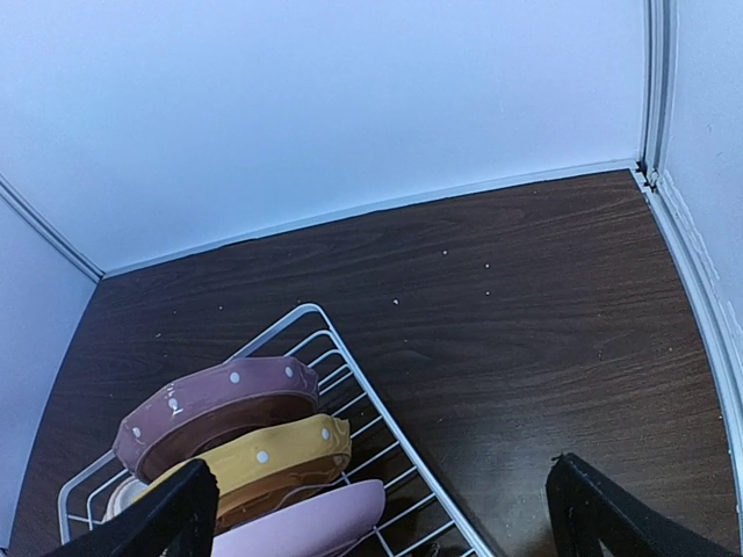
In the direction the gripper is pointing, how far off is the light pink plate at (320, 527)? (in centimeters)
About 5.1 centimeters along the axis.
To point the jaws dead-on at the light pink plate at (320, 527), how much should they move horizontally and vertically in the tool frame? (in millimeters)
You'd move 33 millimeters to the left and 113 millimeters down.
